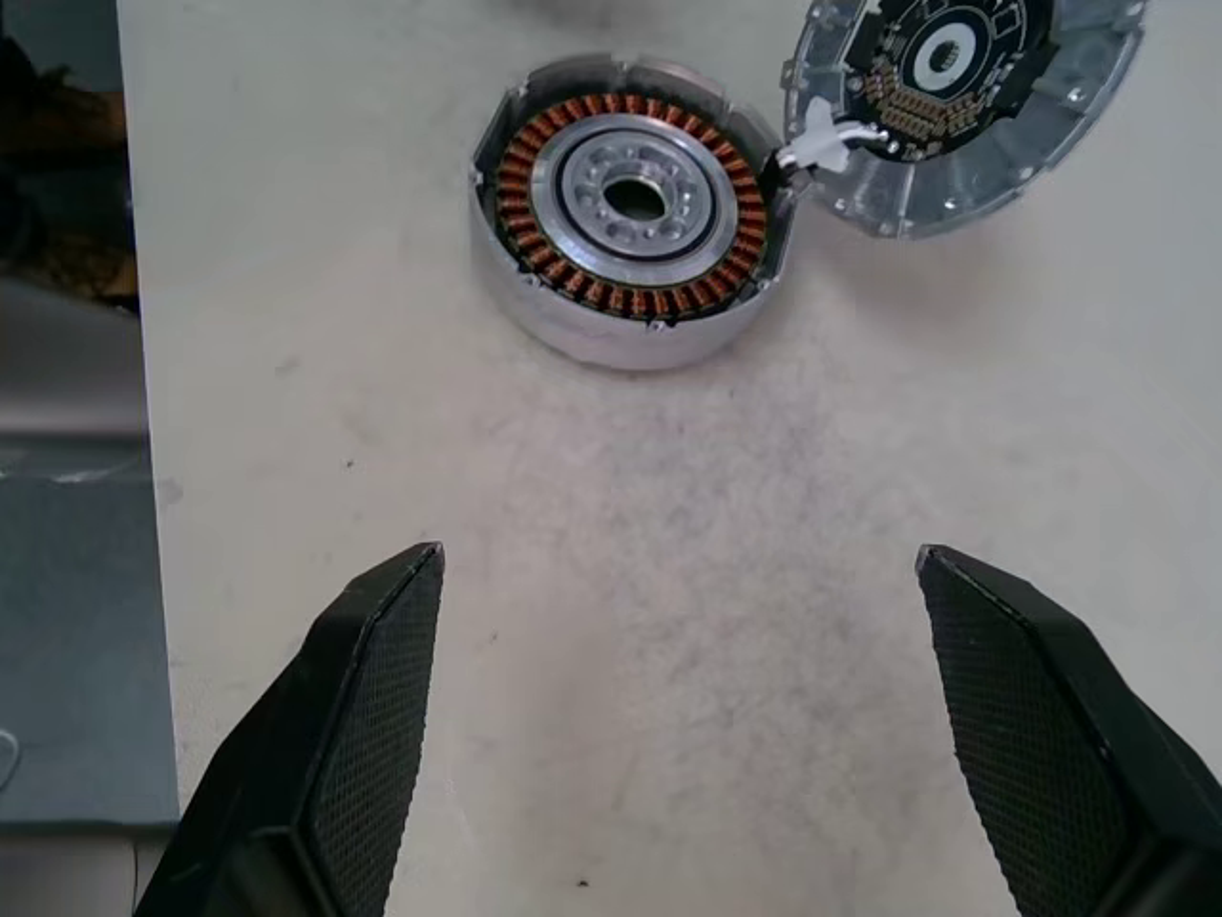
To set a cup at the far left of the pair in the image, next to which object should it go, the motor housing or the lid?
the motor housing
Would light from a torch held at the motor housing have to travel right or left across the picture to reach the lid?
right
